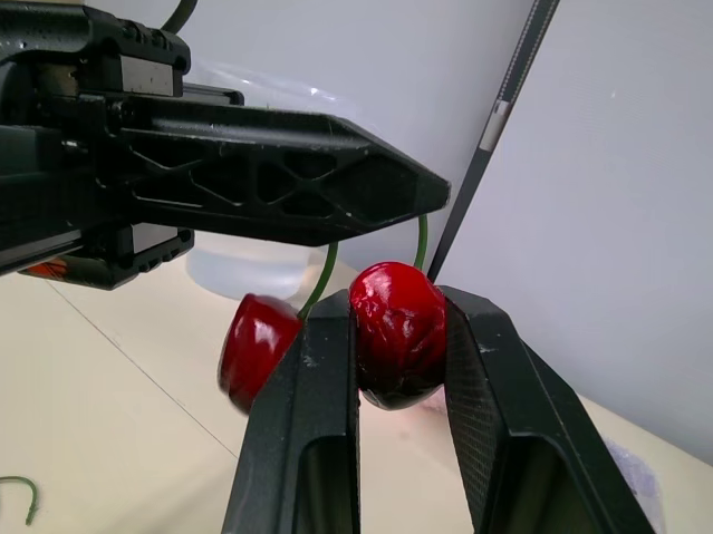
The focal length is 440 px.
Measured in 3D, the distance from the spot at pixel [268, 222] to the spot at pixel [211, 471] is 0.30 m.
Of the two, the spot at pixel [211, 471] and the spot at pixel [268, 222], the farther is the spot at pixel [211, 471].
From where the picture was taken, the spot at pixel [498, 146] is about 0.66 m away.
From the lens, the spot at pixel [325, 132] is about 0.09 m away.
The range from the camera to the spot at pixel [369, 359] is 0.09 m.
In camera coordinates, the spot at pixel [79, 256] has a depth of 0.11 m.
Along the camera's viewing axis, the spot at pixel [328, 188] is 0.09 m out.
